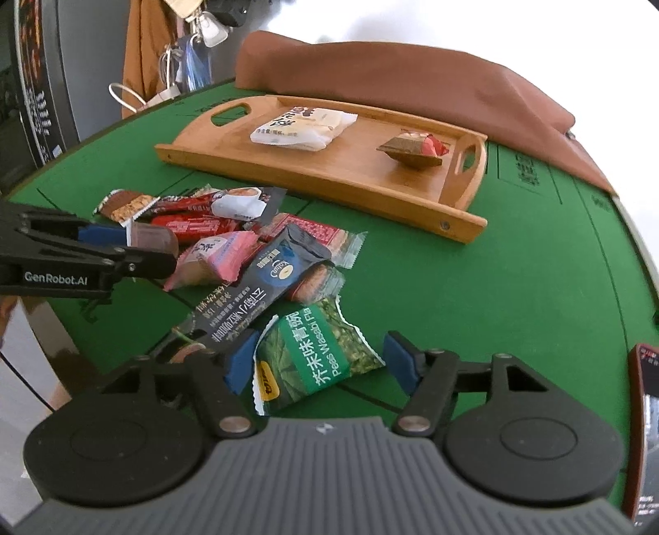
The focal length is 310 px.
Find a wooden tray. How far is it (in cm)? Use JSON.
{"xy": [410, 203], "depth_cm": 23.2}
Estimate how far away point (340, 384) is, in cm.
14.7
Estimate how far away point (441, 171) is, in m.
0.312
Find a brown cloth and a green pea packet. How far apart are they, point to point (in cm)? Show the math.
Brown cloth: at (463, 89), depth ≈ 47.9 cm
Green pea packet: at (309, 350), depth ≈ 13.8 cm
Difference across the image ≈ 46.0 cm
Depth difference = 47.9 - 13.8 = 34.1 cm
Straight-line distance = √(difference across the image² + depth difference²) = √(46.0² + 34.1²) = 57.3 cm
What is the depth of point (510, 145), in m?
0.422
